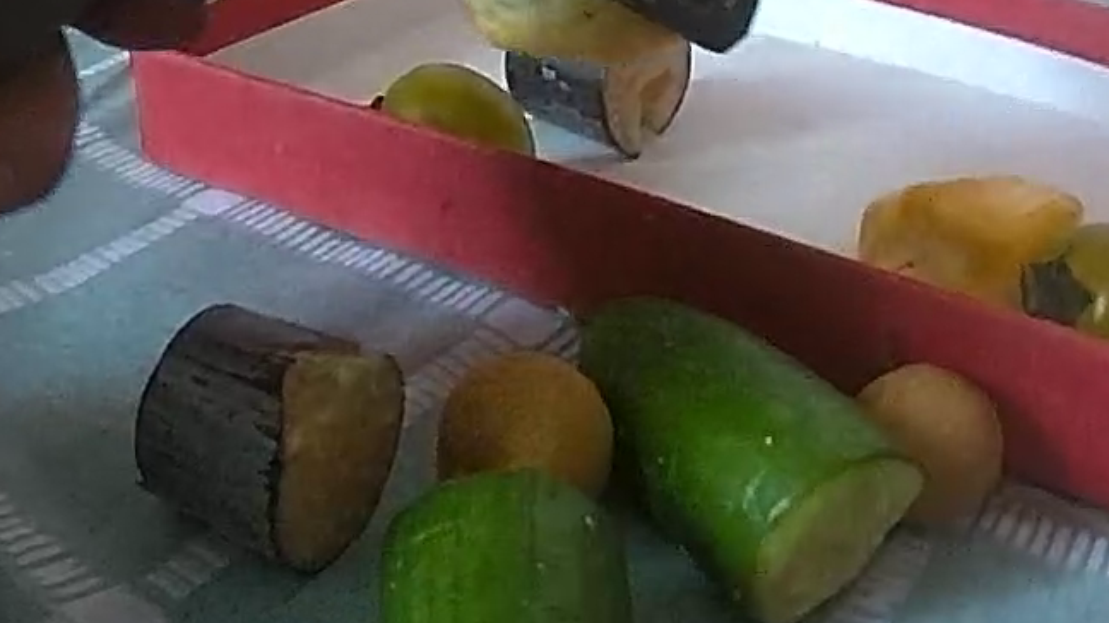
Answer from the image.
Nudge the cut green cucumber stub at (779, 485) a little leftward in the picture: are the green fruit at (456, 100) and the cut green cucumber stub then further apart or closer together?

Closer together.

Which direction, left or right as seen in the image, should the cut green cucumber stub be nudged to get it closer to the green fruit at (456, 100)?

Left.

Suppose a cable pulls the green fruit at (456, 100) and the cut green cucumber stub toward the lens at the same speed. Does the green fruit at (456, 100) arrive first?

No.

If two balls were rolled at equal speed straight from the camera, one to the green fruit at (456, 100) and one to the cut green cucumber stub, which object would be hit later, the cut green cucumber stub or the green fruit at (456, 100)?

The green fruit.

